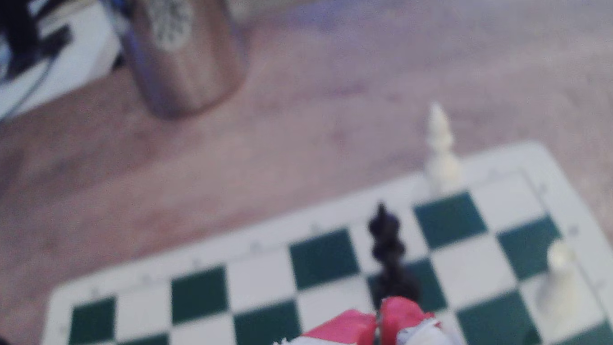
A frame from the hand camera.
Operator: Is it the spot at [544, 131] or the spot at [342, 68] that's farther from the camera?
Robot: the spot at [342, 68]
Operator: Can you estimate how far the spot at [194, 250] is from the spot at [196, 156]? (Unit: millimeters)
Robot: 92 millimetres
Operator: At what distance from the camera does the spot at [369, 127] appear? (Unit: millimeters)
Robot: 372 millimetres
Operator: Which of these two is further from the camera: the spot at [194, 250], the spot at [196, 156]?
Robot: the spot at [196, 156]
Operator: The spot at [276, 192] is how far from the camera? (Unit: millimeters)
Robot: 345 millimetres
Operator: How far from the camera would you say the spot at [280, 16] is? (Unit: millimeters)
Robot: 550 millimetres
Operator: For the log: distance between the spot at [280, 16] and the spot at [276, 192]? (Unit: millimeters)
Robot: 269 millimetres
